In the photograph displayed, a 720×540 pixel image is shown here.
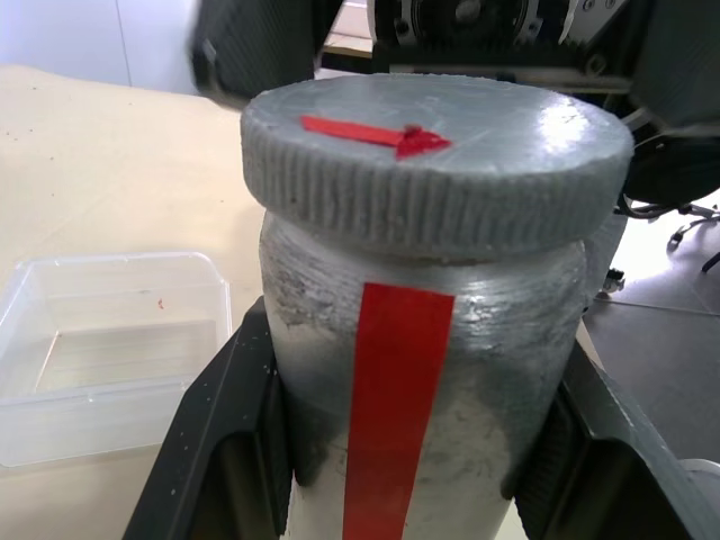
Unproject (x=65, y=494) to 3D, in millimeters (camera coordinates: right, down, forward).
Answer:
(-129, 98, 191)

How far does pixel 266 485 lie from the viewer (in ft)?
0.20

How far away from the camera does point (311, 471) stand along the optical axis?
6.9 cm

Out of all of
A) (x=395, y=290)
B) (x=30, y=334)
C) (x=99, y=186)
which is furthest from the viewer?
(x=99, y=186)

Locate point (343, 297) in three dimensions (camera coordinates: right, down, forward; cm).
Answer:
(-0.2, 0.3, 5.4)

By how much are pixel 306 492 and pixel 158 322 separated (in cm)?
23.6

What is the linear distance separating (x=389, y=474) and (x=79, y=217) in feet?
1.34

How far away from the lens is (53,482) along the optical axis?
19.5 centimetres

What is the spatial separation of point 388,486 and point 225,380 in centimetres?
2.8

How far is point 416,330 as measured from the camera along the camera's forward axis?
2.08 inches

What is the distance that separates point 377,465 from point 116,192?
0.44m

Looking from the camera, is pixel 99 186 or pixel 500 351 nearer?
pixel 500 351

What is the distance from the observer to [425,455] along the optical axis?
0.194 ft

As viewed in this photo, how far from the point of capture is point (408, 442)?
0.191 ft

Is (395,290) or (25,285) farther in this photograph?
(25,285)

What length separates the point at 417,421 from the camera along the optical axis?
5.7 centimetres

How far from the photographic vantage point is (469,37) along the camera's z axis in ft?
0.39

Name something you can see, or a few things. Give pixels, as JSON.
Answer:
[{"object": "clear plastic box", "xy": [100, 365]}]
